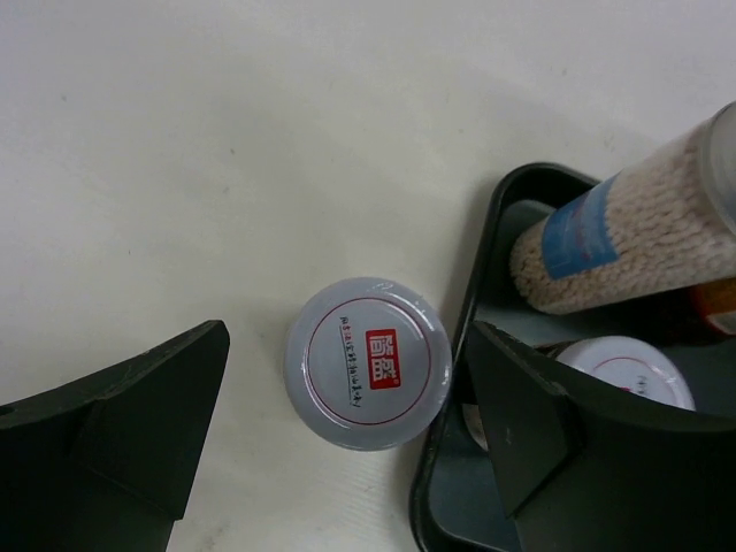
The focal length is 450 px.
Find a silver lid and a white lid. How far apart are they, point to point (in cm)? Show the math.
Silver lid: at (369, 355), depth ≈ 15.9 cm
White lid: at (627, 362), depth ≈ 17.5 cm
Gap in the image plane ≈ 10.2 cm
Depth gap = 17.5 − 15.9 = 1.6 cm
Straight-line distance = √(gap in the image plane² + depth gap²) = √(10.2² + 1.6²) = 10.3 cm
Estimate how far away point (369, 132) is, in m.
0.283
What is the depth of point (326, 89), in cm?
28.3
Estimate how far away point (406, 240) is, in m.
0.272
